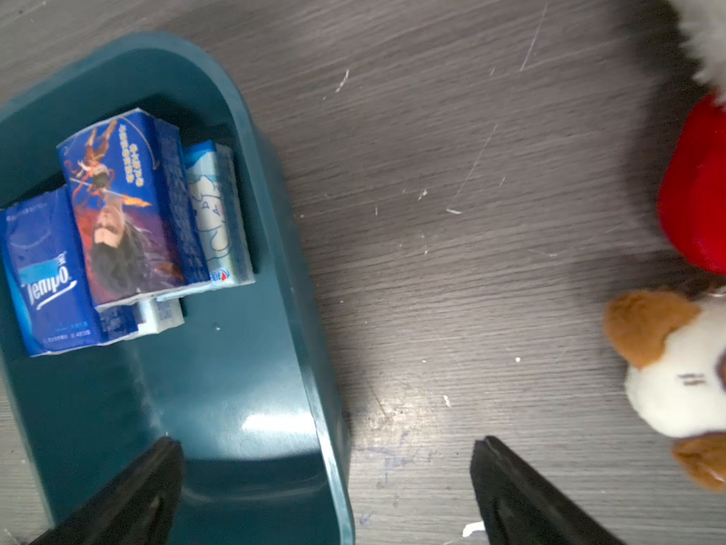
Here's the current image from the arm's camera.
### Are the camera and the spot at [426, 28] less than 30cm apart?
yes

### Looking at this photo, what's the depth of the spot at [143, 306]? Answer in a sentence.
The depth is 16.5cm.

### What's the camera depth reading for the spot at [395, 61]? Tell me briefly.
Looks like 16.4cm.

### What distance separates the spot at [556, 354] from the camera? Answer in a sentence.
It's roughly 16.8cm from the lens.

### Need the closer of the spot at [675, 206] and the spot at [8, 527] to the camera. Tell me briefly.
Closer: the spot at [675, 206]

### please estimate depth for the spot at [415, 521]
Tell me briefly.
18.9cm or so.

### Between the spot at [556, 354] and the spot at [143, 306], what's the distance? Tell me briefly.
Around 22.5cm.

